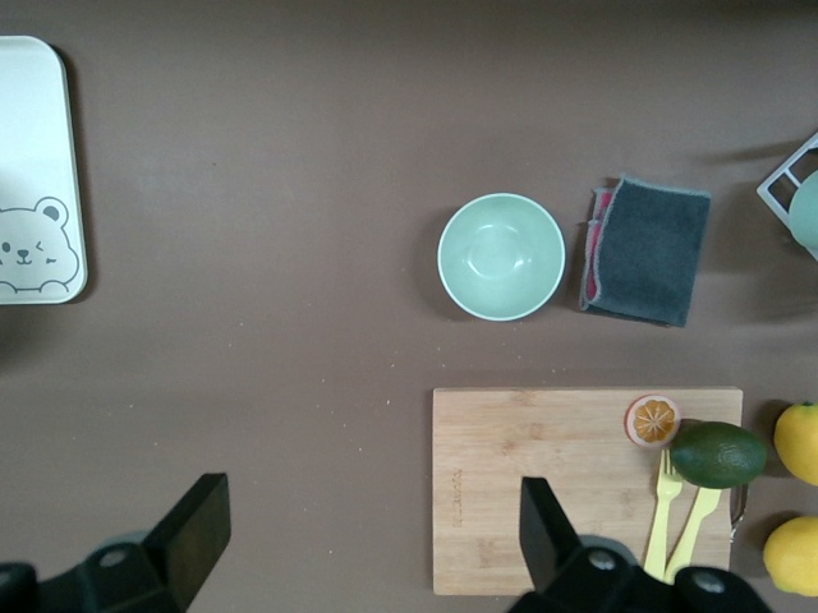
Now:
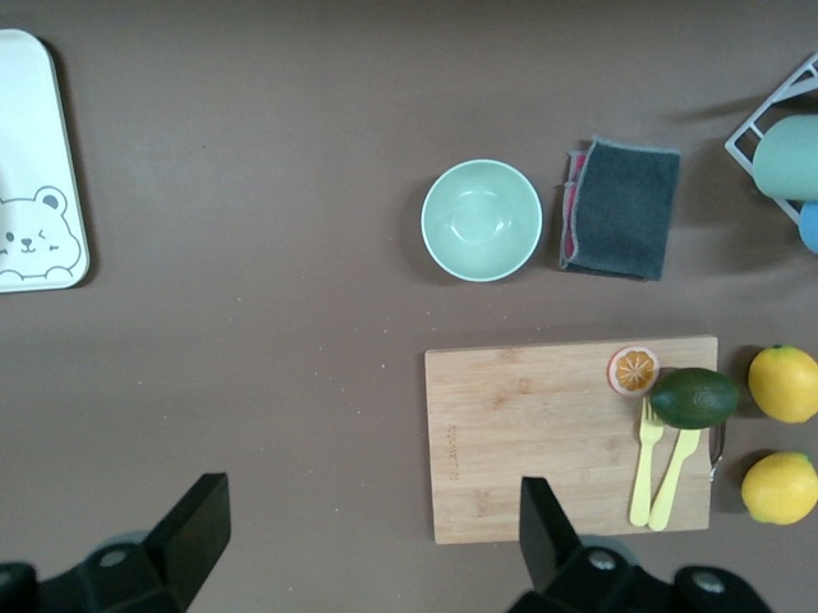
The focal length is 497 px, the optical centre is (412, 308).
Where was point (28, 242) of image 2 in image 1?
[25, 253]
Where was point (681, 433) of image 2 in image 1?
[701, 490]
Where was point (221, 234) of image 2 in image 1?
[227, 255]
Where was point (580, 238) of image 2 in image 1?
[603, 279]
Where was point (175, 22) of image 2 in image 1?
[193, 36]
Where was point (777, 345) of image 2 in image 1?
[807, 402]
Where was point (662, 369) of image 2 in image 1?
[683, 421]
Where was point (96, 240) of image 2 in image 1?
[96, 255]
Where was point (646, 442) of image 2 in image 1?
[663, 497]
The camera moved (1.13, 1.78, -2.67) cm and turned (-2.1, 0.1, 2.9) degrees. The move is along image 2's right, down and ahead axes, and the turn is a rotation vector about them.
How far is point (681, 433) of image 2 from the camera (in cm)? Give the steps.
Match in image 1: (701, 490)
Lens distortion: small
Corrected for the turn = (701, 490) rotated by (2.1, -0.1, -2.9) degrees = (705, 455)
Disparity in x = 705 - 681 = 24 px
Pixels from centre = 705 - 412 = 293 px
Depth = (focal length * move right - pixels from centre * move ahead) / disparity = (497 * 1.13 - 293 * (-2.67)) / 24 = (561.61 - (-782.31)) / 24 = 1343.92 / 24 = 56.0 cm
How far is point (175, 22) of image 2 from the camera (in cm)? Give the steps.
Match in image 1: (193, 36)
Lens distortion: small
Corrected for the turn = (193, 36) rotated by (2.1, -0.1, -2.9) degrees = (173, 23)
Disparity in x = 173 - 175 = -2 px, too small to triangulate
Depth ≈ 51.4 cm
